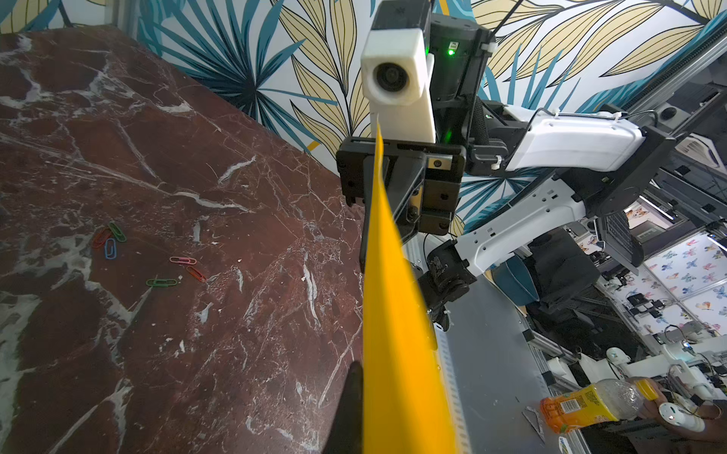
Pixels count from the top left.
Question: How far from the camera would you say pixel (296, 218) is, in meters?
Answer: 0.499m

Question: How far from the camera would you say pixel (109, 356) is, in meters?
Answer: 0.233m

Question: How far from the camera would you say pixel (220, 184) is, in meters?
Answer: 0.435m

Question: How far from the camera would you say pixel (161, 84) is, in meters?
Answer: 0.493m

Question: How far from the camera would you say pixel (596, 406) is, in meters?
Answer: 0.516m

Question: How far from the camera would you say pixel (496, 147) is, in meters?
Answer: 0.264m

